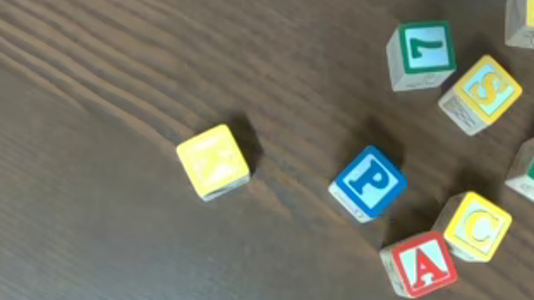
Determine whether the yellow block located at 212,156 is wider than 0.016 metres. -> yes
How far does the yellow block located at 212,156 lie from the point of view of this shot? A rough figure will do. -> about 0.30 metres
